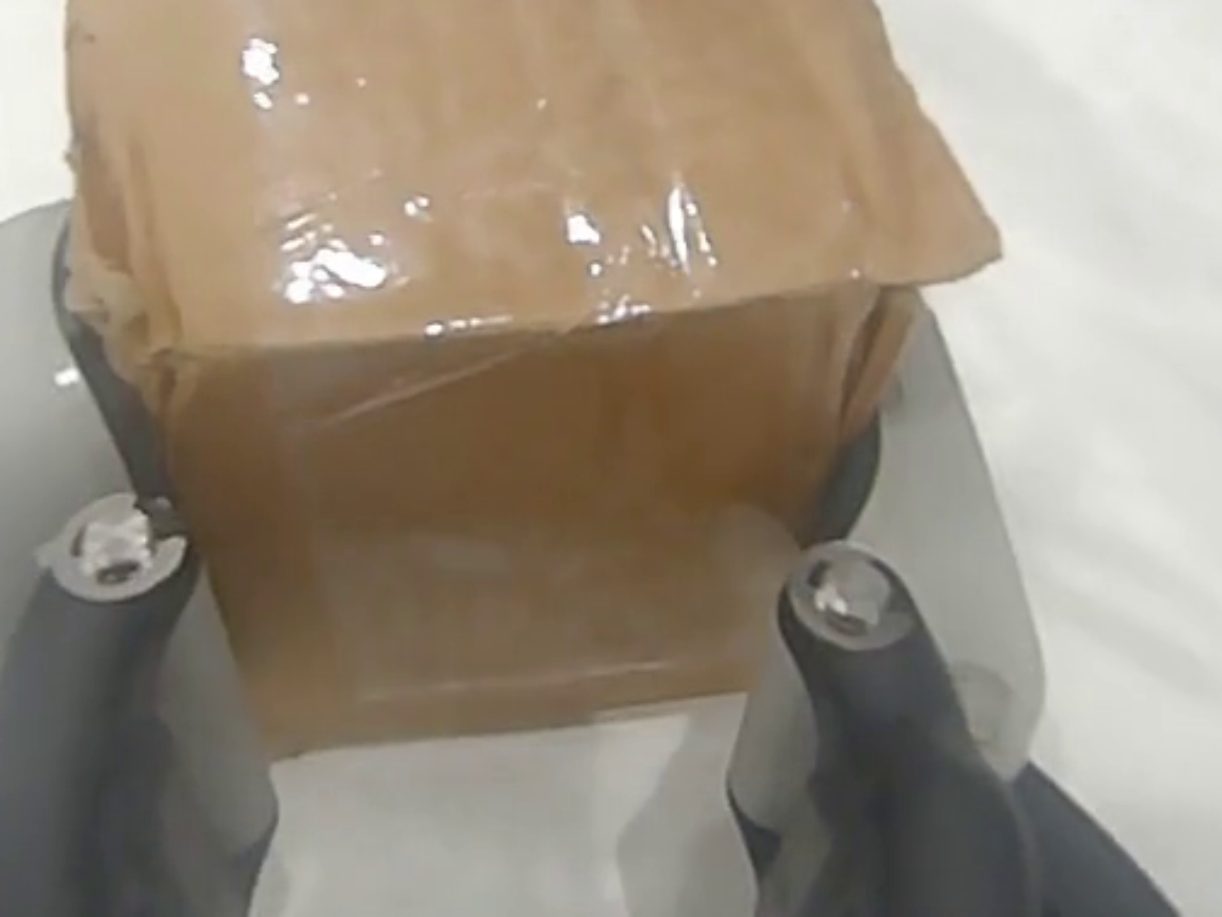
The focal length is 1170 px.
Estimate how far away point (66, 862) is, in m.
0.07
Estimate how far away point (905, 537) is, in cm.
9.7
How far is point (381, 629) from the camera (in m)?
0.12
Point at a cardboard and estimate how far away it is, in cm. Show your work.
Location: (522, 204)
Edges: (71, 295), (998, 245)
Apparent size = sqrt((998 - 71)^2 + (295 - 245)^2) = 928 px
Actual size: about 7.6 cm
Depth = focal length * actual size / apparent size = 1170 * 7.6 / 928 = 9.6 cm
